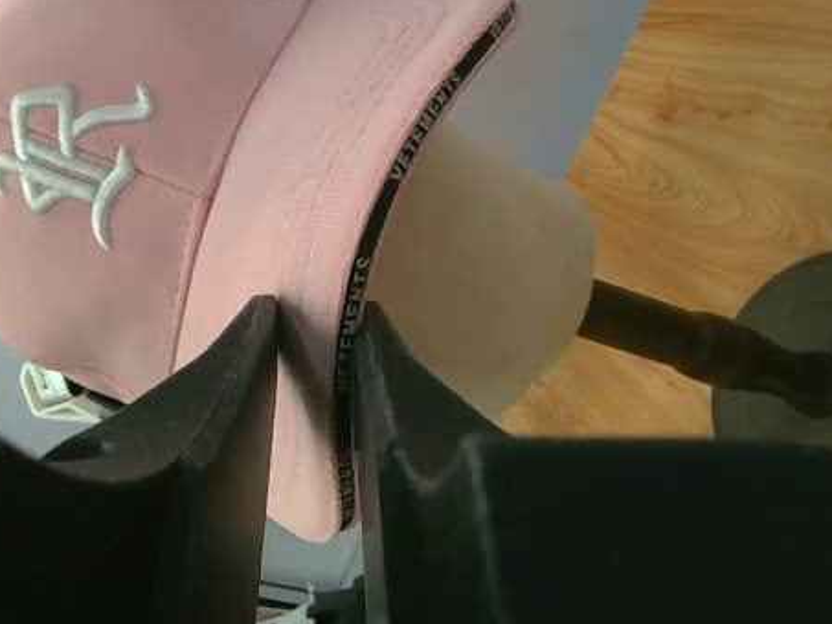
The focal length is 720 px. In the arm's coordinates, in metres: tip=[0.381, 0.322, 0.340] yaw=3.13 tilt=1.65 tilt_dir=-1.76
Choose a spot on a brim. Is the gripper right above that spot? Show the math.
Brim: pixel (316, 246)
Spot straight below the gripper: (318, 316)
Gap right in the picture ≈ 0.019 m
Gap up in the picture ≈ -0.002 m
Picture right, in the arm's axes = (cos(yaw), sin(yaw)) = (cos(3.13), sin(3.13)) = (-1.000, 0.012)
Picture up, in the arm's axes = (-sin(yaw), cos(yaw)) = (-0.012, -1.000)
Move = gap right × picture right + gap up × picture up = 0.019 × (-1.000, 0.012) + (-0.002) × (-0.012, -1.000) = (-0.019, 0.002) m
New position = tip + move = (0.381, 0.322) + (-0.019, 0.002) = (0.362, 0.324) m
Length of the move = √((-0.019)² + 0.002²) = 0.019 m
Lined up (within 0.02 m)? 0.019 < 0.02, so yes
